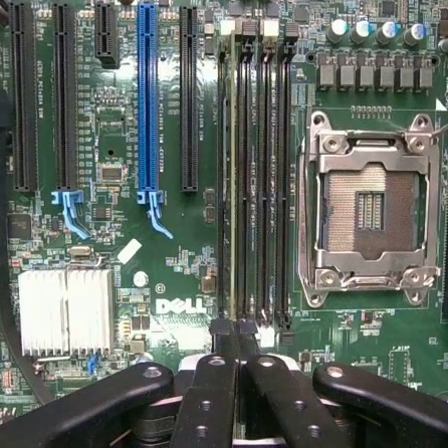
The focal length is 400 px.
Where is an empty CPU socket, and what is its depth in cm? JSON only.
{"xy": [367, 201], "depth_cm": 20.9}
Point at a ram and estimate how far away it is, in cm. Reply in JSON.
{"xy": [231, 166], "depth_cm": 20.4}
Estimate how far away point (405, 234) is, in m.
0.21
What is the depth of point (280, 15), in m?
0.20
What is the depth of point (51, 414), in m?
0.08
